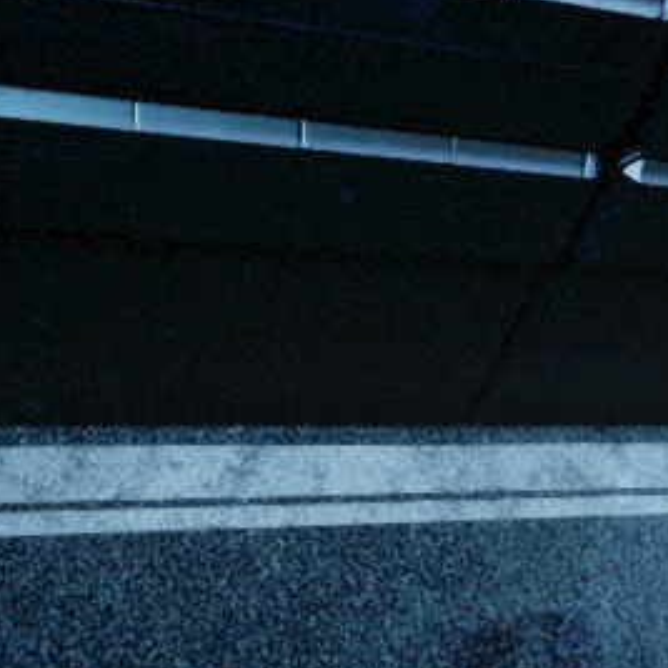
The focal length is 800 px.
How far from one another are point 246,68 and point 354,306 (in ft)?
6.55

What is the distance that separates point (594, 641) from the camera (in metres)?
5.76

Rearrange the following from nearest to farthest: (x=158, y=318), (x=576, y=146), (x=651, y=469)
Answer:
(x=576, y=146) → (x=158, y=318) → (x=651, y=469)

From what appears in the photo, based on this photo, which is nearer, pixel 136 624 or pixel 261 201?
pixel 261 201

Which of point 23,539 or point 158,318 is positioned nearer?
point 158,318

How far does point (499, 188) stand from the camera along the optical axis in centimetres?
433

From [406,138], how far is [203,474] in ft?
10.7

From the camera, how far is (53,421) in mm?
6295

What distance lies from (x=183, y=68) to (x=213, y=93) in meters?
0.16

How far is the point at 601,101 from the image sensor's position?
3895mm

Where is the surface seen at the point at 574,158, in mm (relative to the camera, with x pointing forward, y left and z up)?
(4256, -1301, 923)

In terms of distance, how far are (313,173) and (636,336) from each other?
302 centimetres

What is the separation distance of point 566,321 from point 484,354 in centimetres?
66

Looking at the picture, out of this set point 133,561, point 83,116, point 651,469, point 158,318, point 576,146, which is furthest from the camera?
point 651,469

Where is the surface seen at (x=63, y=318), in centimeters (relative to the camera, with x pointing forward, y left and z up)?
(535, 163, 6)

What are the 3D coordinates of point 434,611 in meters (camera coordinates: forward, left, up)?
(5.78, -0.76, -2.09)

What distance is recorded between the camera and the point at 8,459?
617 cm

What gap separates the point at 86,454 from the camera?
6262 millimetres

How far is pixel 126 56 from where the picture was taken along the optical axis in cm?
367

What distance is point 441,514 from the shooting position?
6284 millimetres

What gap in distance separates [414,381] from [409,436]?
2.38 feet

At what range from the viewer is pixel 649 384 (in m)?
6.43
